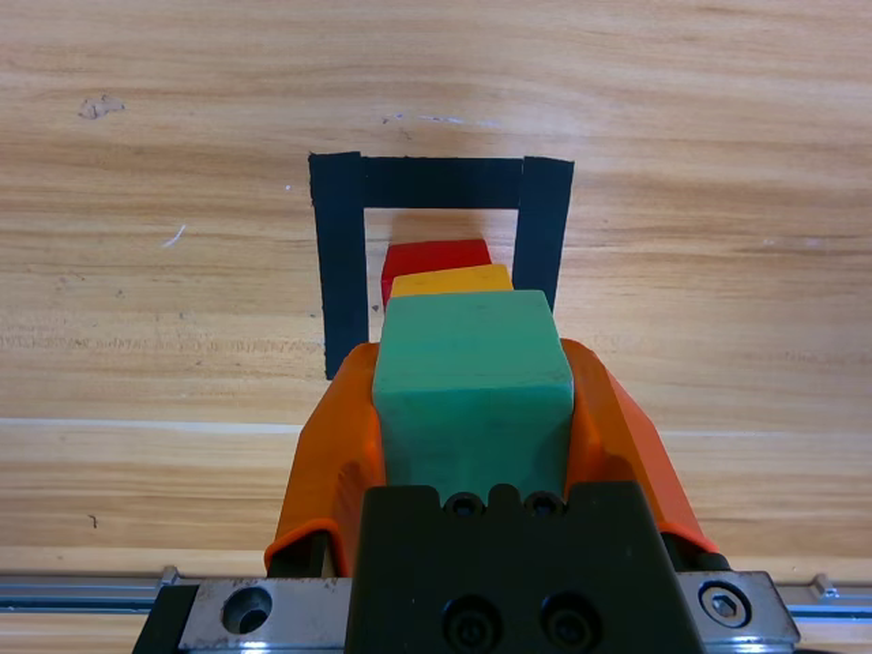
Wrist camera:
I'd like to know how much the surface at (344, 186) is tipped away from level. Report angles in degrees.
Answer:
about 0°
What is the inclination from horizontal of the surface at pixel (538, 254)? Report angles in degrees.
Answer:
about 0°
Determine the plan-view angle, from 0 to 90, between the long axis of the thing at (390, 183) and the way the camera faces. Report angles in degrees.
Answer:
about 89°
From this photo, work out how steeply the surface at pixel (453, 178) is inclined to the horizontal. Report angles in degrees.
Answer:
about 1°
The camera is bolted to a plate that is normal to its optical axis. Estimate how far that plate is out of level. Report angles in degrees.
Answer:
about 27°
